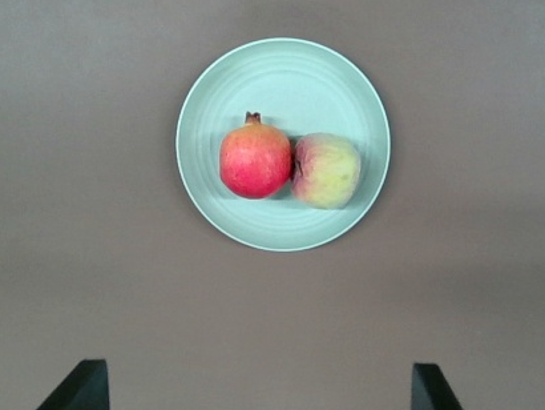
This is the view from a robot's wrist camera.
<question>camera to the plate at (269,76) distance pls
(Unit: centimetres)</question>
<answer>Somewhere near 54.6 cm.</answer>
<question>distance point (358,242) and point (541,48)
(Unit: centimetres)</question>
<answer>Around 28.7 cm, point to point.</answer>
<question>Checking: how far is point (182,140) from my camera right now in centimetres?</question>
<answer>The depth is 54.9 cm.</answer>
<question>Please report the distance between the lens and point (141,242). (Unit: centimetres)</question>
<answer>I'd say 60.1 cm.</answer>
